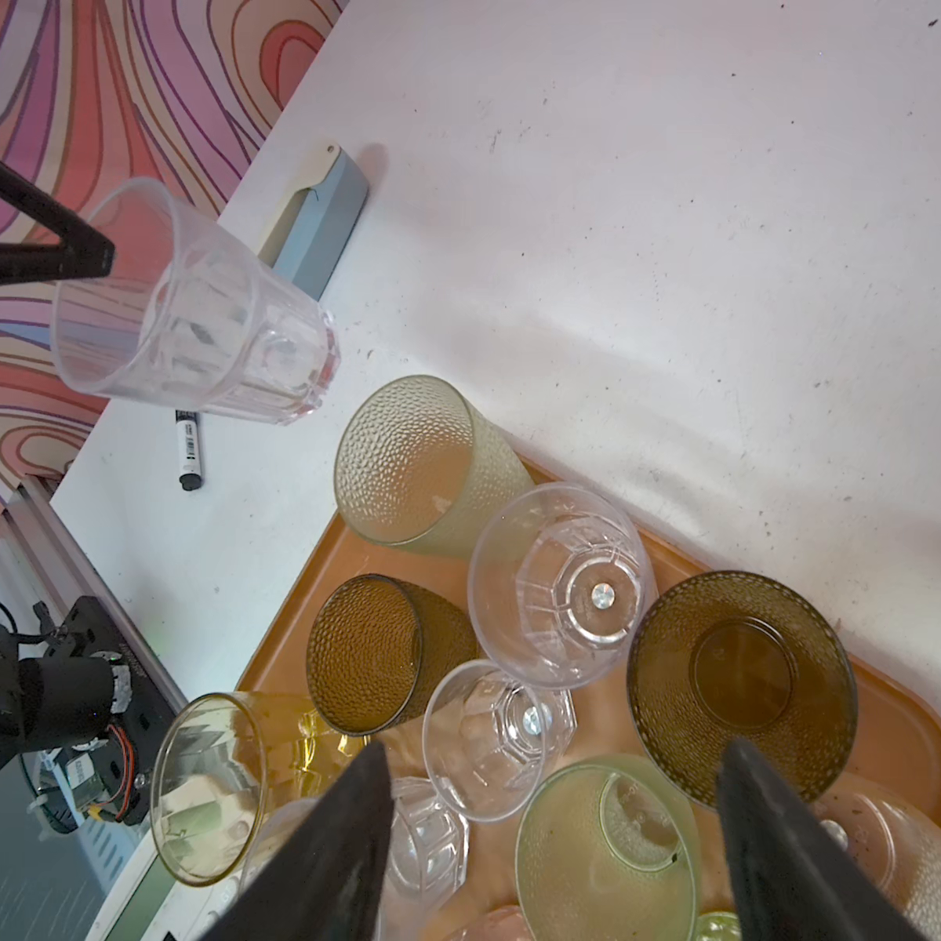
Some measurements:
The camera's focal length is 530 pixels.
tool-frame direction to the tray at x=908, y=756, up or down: down
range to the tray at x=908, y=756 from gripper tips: 23.0 cm
